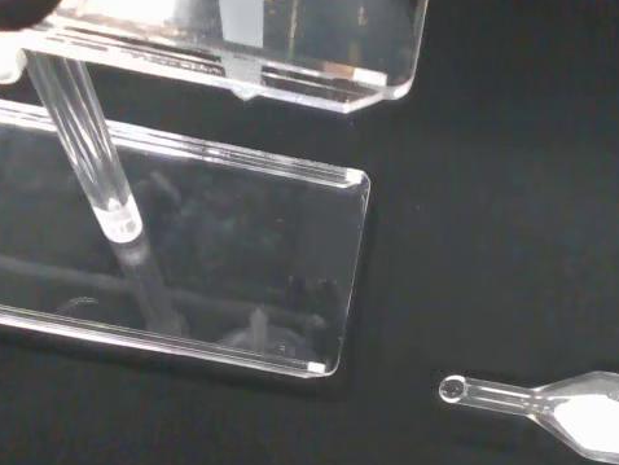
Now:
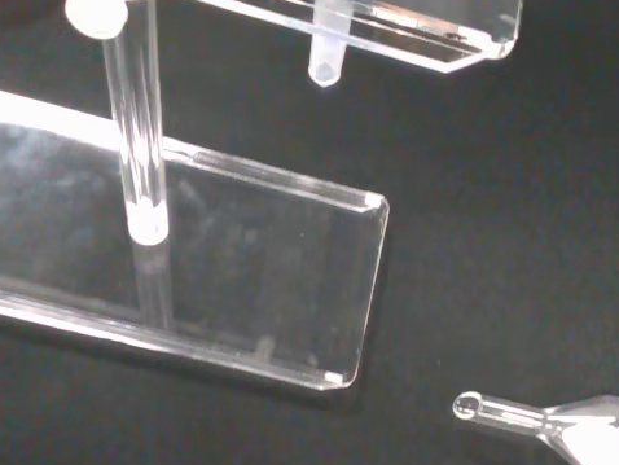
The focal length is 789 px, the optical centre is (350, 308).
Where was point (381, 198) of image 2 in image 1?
[362, 174]
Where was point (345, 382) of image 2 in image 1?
[327, 371]
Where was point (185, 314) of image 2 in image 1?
[166, 310]
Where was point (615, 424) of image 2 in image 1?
[609, 399]
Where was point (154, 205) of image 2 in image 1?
[122, 203]
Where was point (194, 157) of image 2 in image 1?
[164, 144]
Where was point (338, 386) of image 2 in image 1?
[321, 375]
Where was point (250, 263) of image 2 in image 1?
[229, 252]
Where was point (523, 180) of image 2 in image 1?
[516, 138]
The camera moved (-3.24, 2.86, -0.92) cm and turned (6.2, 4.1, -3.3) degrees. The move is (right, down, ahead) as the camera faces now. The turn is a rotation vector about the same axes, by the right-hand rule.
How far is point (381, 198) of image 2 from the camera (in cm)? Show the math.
In image 1: (362, 174)
Lens distortion: small
With the camera's turn undone = (362, 174) rotated by (-6.2, -4.1, 3.3) degrees = (311, 260)
Shift in x = 311 - 381 = -70 px
Pixels from centre = 311 - 350 = -39 px
Depth = (focal length * move right - pixels from centre * move ahead) / shift = (789 * (-3.24) - (-39) * (-0.92)) / (-70) = (-2556.36 - 35.88) / (-70) = -2592.24 / (-70) = 37.0 cm
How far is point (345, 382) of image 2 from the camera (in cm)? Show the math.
In image 1: (327, 371)
Lens distortion: small
With the camera's turn undone = (327, 371) rotated by (-6.2, -4.1, 3.3) degrees = (263, 455)
Shift in x = 263 - 345 = -82 px
Pixels from centre = 263 - 350 = -87 px
Depth = (focal length * move right - pixels from centre * move ahead) / shift = (789 * (-3.24) - (-87) * (-0.92)) / (-82) = (-2556.36 - 80.04) / (-82) = -2636.4 / (-82) = 32.2 cm
